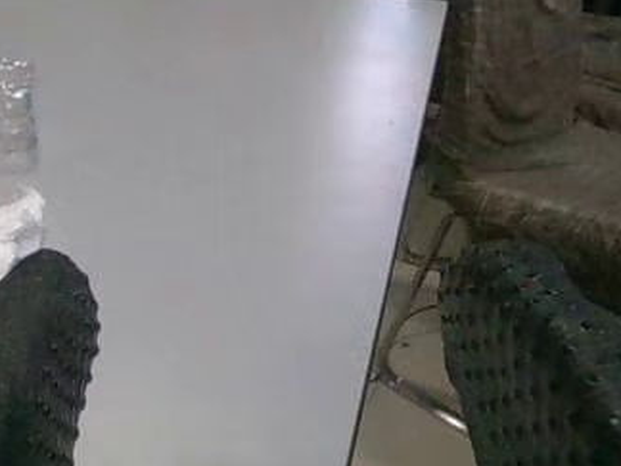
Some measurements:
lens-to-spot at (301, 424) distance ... 25.6 cm.
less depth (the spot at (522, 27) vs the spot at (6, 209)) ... The spot at (6, 209).
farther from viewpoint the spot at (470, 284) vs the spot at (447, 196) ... The spot at (447, 196).
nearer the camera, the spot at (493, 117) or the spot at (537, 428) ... The spot at (537, 428).
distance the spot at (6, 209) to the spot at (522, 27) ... 100.6 cm.
